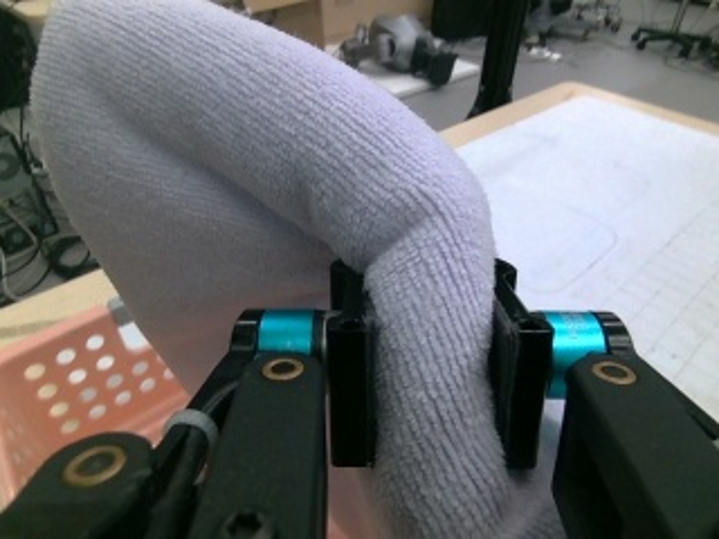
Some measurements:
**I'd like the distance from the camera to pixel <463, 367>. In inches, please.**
Approximately 3.2 inches

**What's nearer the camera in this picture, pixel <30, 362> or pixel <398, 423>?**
Pixel <398, 423>

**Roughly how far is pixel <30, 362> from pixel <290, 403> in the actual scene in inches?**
Approximately 10.1 inches

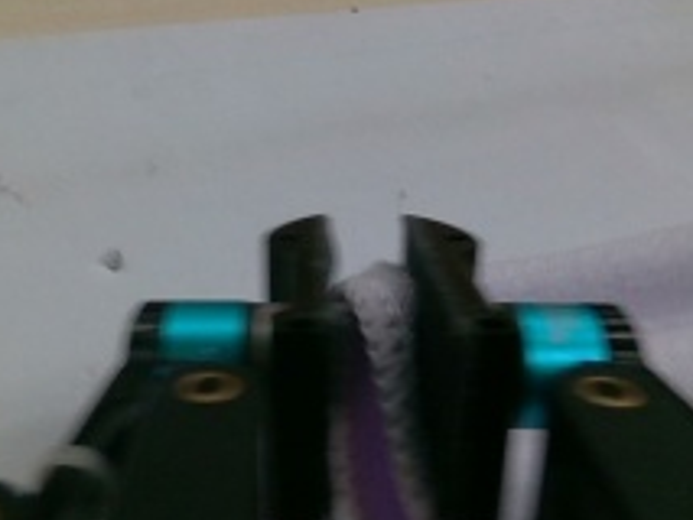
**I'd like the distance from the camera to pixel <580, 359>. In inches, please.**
Approximately 3.2 inches

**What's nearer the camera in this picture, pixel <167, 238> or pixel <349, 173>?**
Pixel <167, 238>

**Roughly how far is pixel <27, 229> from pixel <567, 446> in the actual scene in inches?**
Approximately 5.5 inches

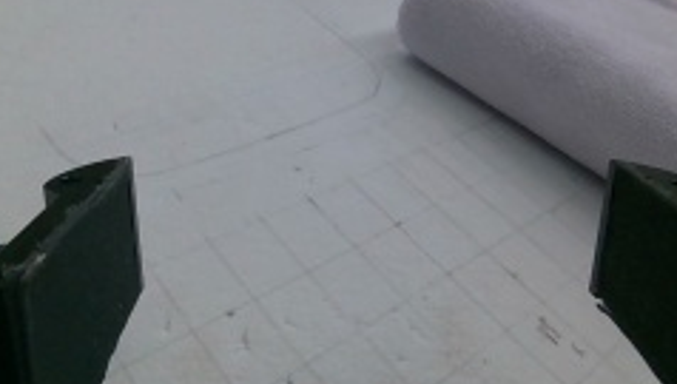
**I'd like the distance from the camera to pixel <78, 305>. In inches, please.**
Approximately 3.0 inches

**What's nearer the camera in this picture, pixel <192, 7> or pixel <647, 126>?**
Pixel <647, 126>

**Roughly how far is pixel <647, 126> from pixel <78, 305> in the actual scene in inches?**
Approximately 8.2 inches

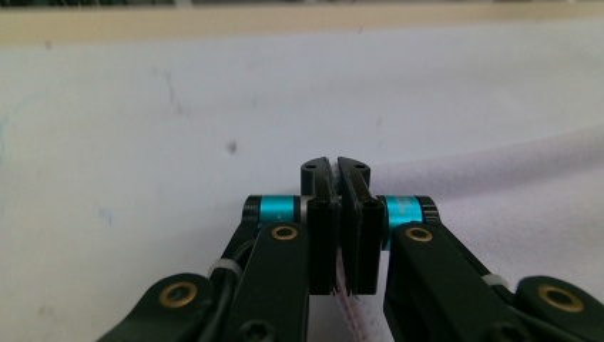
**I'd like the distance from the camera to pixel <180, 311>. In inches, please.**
Approximately 2.0 inches

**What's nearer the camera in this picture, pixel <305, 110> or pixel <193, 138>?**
Pixel <193, 138>

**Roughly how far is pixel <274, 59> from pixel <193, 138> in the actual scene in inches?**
Approximately 3.2 inches

